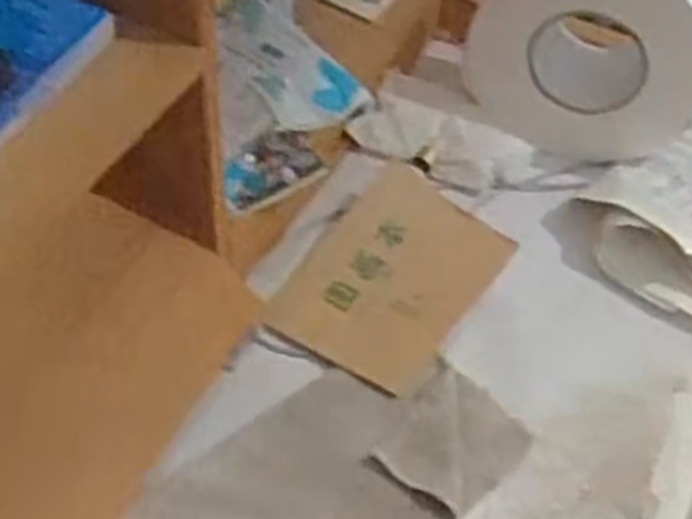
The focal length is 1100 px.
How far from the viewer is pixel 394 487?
0.743m

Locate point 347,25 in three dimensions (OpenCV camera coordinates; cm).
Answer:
(0.2, -21.4, 100.8)

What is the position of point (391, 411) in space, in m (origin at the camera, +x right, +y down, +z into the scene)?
(0.033, 0.107, 0.780)

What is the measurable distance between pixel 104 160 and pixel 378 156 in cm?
30.2

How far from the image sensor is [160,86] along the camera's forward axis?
0.690 metres

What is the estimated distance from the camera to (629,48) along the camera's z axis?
2.939ft

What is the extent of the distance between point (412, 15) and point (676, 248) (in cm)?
35.6

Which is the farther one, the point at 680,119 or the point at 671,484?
the point at 680,119

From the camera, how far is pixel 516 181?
3.166 ft

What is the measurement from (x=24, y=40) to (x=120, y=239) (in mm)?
190

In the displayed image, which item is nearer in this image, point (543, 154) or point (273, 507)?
point (273, 507)

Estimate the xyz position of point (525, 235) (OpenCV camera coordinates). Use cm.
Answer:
(15.0, -2.1, 91.2)

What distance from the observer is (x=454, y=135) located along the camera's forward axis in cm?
96.1

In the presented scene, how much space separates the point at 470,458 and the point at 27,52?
0.393 m

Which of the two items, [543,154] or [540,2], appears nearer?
[540,2]

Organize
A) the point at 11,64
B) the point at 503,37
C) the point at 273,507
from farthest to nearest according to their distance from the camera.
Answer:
1. the point at 503,37
2. the point at 273,507
3. the point at 11,64

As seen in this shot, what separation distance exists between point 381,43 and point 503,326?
33.8 centimetres

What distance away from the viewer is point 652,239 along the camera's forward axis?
857 millimetres

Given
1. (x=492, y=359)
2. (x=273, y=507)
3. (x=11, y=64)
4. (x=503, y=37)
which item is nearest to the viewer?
(x=11, y=64)

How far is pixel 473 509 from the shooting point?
74.1 centimetres

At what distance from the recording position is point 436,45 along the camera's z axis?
1.081m

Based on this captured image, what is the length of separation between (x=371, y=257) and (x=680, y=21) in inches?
12.40

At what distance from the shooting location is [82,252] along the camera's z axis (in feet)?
2.552
